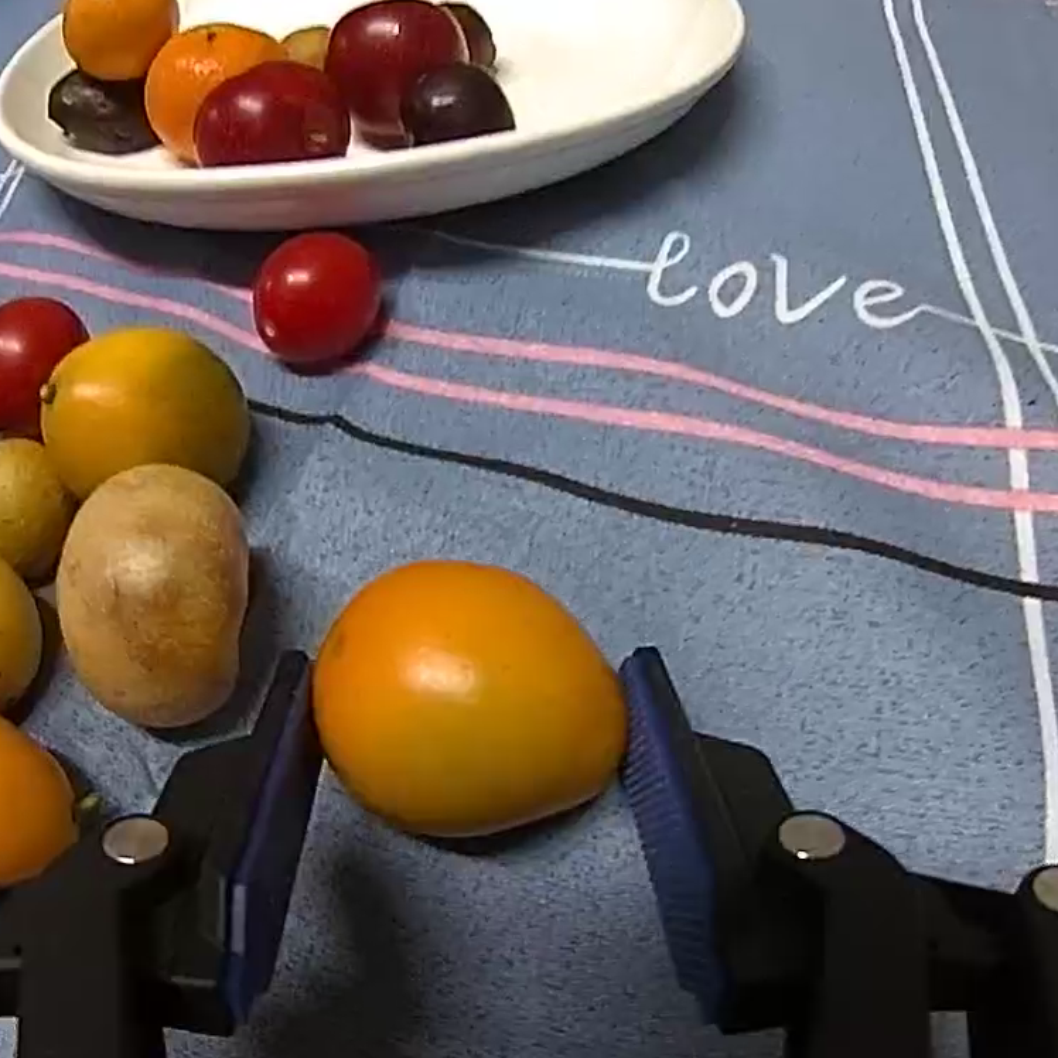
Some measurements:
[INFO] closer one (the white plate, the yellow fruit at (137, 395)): the yellow fruit
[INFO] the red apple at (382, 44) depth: 22 cm
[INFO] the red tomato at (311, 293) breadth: 3 cm
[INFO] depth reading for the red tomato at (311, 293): 18 cm
